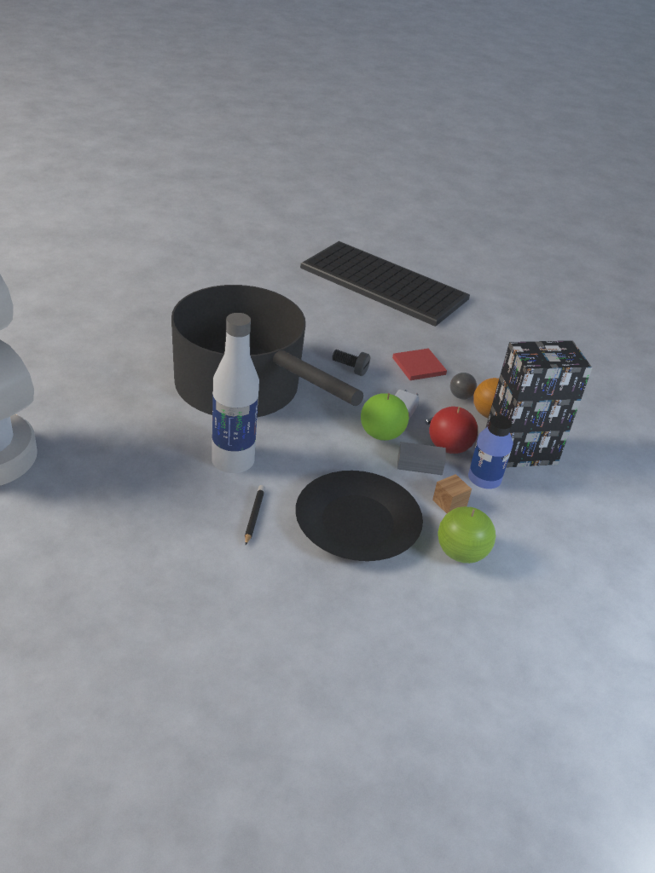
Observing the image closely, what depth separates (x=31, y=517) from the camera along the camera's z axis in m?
1.10

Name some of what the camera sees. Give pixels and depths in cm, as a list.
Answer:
- pen (254, 513): 112.6 cm
- bolt (353, 361): 139.6 cm

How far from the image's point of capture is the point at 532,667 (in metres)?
0.99

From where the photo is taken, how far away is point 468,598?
3.489 ft

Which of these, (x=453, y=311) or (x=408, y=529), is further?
(x=453, y=311)

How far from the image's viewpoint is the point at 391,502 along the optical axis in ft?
3.84

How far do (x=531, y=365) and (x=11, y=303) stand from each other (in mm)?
669

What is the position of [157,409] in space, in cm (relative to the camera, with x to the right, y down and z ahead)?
(-25.4, -4.0, 128.8)

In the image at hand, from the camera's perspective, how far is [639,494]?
4.088ft

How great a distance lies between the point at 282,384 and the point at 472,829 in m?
0.68

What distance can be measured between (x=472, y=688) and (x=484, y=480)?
340mm

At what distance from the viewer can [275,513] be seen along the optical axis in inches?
45.02

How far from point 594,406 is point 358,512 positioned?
0.49 meters

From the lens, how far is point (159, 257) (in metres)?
1.64

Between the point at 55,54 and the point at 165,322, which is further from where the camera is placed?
the point at 55,54

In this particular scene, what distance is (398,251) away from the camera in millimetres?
1760

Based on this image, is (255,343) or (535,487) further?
(255,343)

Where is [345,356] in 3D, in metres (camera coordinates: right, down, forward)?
(0.030, -0.129, 1.401)
